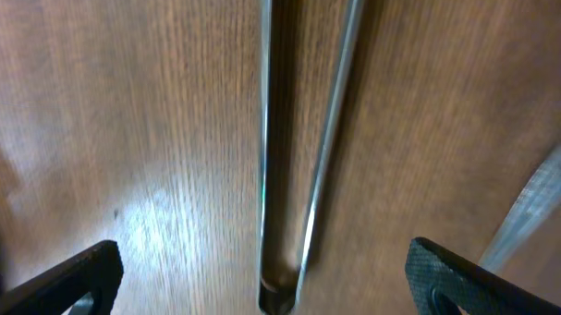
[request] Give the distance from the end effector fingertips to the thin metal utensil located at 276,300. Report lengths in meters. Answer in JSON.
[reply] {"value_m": 0.096}
